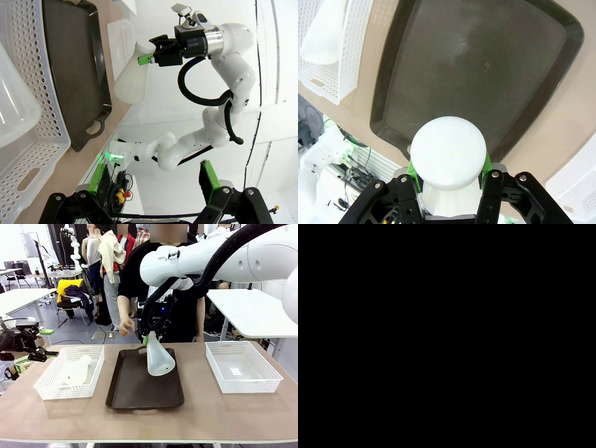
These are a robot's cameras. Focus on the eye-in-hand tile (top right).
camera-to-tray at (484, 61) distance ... 255 millimetres
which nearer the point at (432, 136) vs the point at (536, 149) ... the point at (432, 136)
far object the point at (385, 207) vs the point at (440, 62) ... the point at (440, 62)
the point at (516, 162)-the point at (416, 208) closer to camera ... the point at (416, 208)
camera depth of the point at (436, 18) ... 240 millimetres
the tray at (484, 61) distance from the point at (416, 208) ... 235 millimetres
